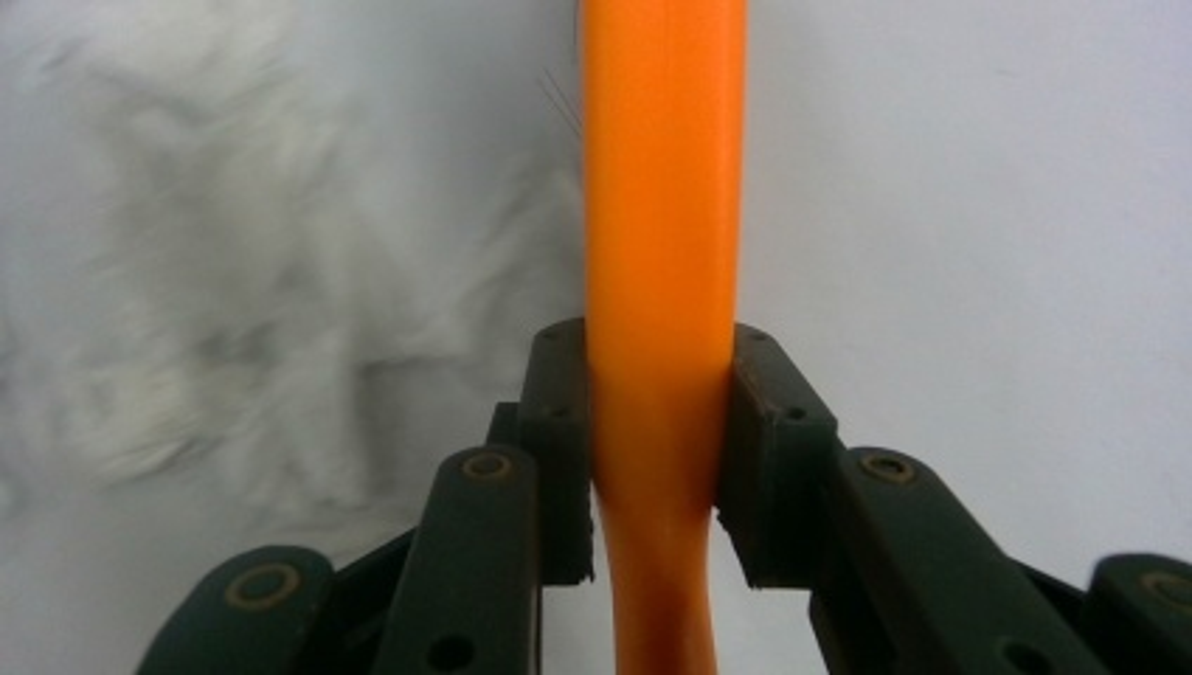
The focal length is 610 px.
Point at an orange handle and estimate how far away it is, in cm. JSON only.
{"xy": [664, 46], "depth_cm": 7.8}
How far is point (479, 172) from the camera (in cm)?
14.7
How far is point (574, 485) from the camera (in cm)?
7.8
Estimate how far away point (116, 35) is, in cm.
13.1
